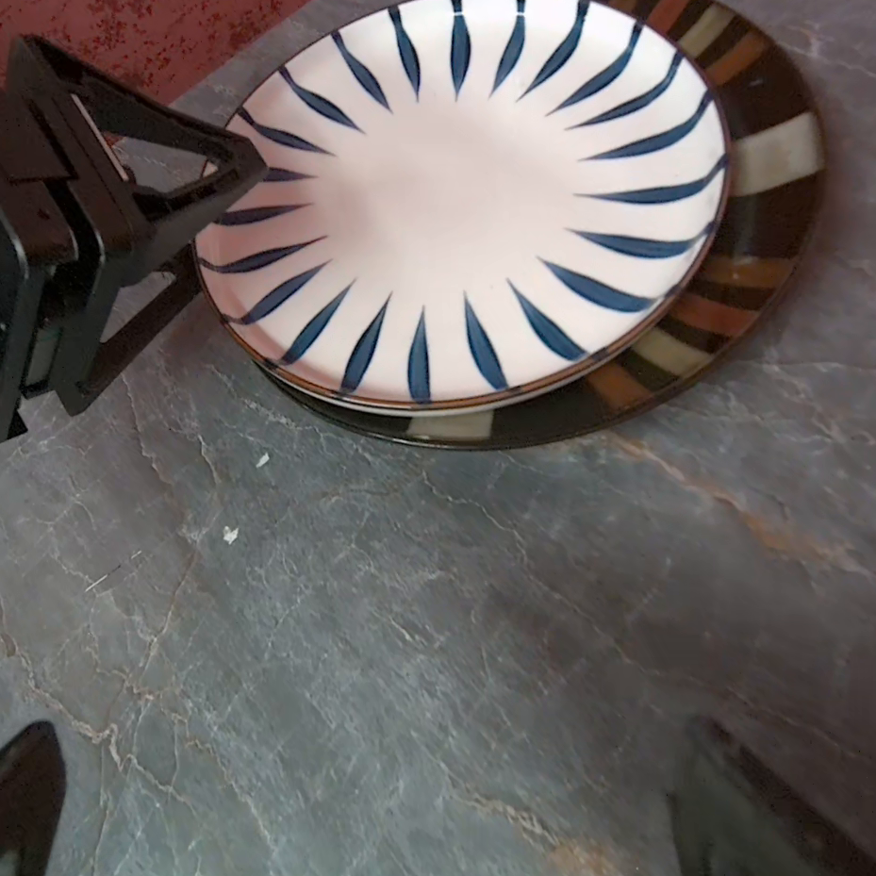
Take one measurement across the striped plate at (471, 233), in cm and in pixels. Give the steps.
True size ≈ 19.6 cm
Edge pixels: (211, 297), (714, 105)
Apparent size = √((714 - 211)² + (297 - 105)²) = 538 px
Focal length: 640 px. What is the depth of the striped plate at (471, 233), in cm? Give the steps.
Distance from the camera = focal length × true size / apparent size = 640 × 19.6 / 538 = 23.3 cm
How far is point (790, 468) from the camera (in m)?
0.192
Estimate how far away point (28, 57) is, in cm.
16.8
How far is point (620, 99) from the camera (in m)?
0.252
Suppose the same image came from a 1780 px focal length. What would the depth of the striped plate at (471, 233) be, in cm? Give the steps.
Distance from the camera = focal length × true size / apparent size = 1780 × 19.6 / 538 = 64.8 cm
